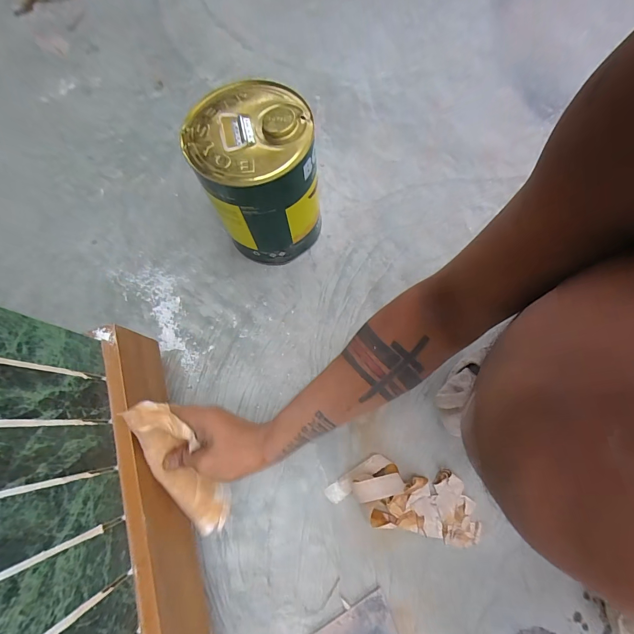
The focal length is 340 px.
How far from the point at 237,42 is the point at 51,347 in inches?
29.72

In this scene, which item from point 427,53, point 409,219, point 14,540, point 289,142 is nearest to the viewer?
point 14,540

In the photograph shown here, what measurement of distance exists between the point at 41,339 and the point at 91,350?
67 mm

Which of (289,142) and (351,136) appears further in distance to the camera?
(351,136)

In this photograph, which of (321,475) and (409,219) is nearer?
(321,475)

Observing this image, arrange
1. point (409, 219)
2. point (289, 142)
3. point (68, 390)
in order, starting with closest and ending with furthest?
point (68, 390), point (289, 142), point (409, 219)

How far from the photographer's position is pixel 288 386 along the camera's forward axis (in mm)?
527

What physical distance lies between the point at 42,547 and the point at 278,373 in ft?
1.082

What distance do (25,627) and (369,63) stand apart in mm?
913

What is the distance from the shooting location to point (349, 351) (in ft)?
1.296

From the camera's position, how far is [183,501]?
385 mm

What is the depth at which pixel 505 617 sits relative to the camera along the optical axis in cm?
42.4

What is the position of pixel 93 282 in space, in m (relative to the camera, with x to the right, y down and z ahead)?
(-0.386, -0.059, 0.582)

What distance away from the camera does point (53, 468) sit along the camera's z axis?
0.272m

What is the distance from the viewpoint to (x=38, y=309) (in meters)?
0.575

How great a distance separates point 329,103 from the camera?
69.4cm

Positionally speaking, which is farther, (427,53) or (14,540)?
(427,53)

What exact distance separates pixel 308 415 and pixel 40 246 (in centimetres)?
58.3

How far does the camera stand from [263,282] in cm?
57.5

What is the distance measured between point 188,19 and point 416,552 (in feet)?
3.550

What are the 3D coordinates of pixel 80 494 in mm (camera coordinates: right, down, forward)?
(-204, 154, 291)

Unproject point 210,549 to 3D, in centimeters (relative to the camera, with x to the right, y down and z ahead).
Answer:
(-14.8, 32.1, 46.6)

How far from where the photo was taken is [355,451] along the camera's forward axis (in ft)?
1.619
